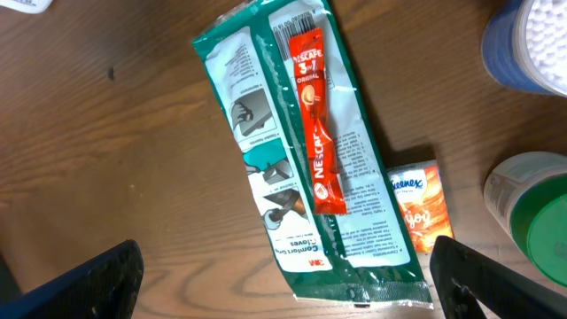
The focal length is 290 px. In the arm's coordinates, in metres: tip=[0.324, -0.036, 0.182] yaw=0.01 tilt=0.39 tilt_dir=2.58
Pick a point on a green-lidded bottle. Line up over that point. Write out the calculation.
Green-lidded bottle: pixel (526, 181)
Going straight down, the gripper lands at: (344, 159)
Error right in the picture ~ 0.120 m
Error up in the picture ~ 0.000 m
Picture right, in the arm's axes = (cos(yaw), sin(yaw)) = (cos(0.01), sin(0.01)) = (1.000, 0.010)
Picture up, in the arm's axes = (-sin(yaw), cos(yaw)) = (-0.010, 1.000)
Move = error right * picture right + error up * picture up = 0.120 * (1.000, 0.010) + 0.000 * (-0.010, 1.000) = (0.120, 0.001) m
New position = tip + move = (0.324, -0.036) + (0.120, 0.001) = (0.444, -0.035) m
Distance to move = sqrt(0.120**2 + 0.001**2) = 0.120 m
Lined up to begin with (within 0.02 m)? 0.120 >= 0.02, so no
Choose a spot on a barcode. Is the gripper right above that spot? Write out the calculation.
Barcode: pixel (298, 26)
Going straight down, the gripper lands at: (344, 159)
Error right in the picture ~ -0.046 m
Error up in the picture ~ 0.110 m
Picture right, in the arm's axes = (cos(yaw), sin(yaw)) = (cos(0.01), sin(0.01)) = (1.000, 0.010)
Picture up, in the arm's axes = (-sin(yaw), cos(yaw)) = (-0.010, 1.000)
Move = error right * picture right + error up * picture up = -0.046 * (1.000, 0.010) + 0.110 * (-0.010, 1.000) = (-0.047, 0.110) m
New position = tip + move = (0.324, -0.036) + (-0.047, 0.110) = (0.277, 0.074) m
Distance to move = sqrt((-0.047)**2 + 0.110**2) = 0.120 m
Lined up (within 0.02 m)? 0.120 >= 0.02, so no
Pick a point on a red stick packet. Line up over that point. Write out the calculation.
Red stick packet: pixel (306, 43)
Going straight down, the gripper lands at: (344, 159)
Error right in the picture ~ -0.037 m
Error up in the picture ~ 0.094 m
Picture right, in the arm's axes = (cos(yaw), sin(yaw)) = (cos(0.01), sin(0.01)) = (1.000, 0.010)
Picture up, in the arm's axes = (-sin(yaw), cos(yaw)) = (-0.010, 1.000)
Move = error right * picture right + error up * picture up = -0.037 * (1.000, 0.010) + 0.094 * (-0.010, 1.000) = (-0.038, 0.094) m
New position = tip + move = (0.324, -0.036) + (-0.038, 0.094) = (0.286, 0.058) m
Distance to move = sqrt((-0.038)**2 + 0.094**2) = 0.101 m
Lined up to begin with (within 0.02 m)? 0.101 >= 0.02, so no
